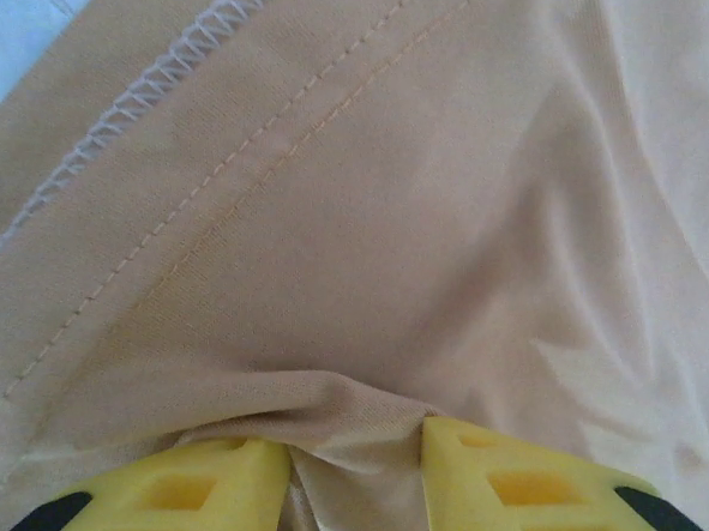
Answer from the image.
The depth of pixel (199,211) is 0.073 meters.
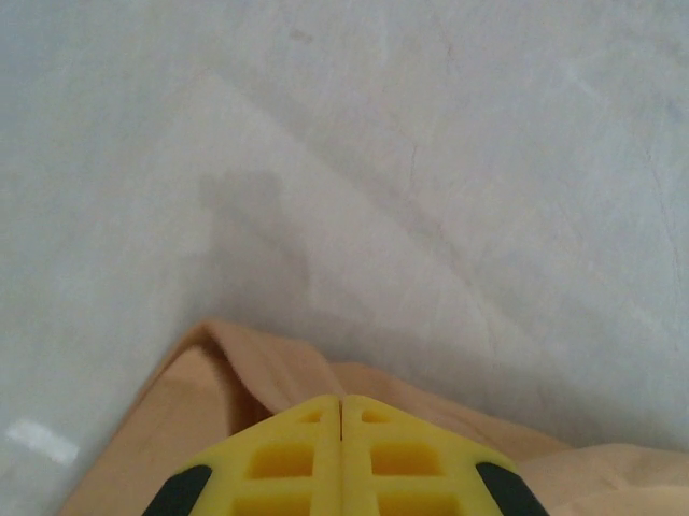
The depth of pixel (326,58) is 0.168 meters.
